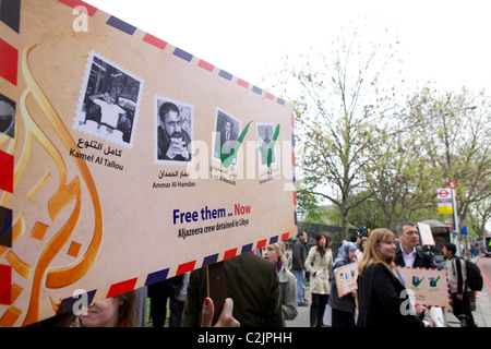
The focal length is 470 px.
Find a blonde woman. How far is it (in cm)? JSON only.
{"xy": [383, 287], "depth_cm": 327.3}
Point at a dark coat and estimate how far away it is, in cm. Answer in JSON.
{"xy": [242, 291], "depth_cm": 303.7}
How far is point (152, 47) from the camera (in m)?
1.97
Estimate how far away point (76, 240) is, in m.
1.73
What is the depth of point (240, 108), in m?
2.36
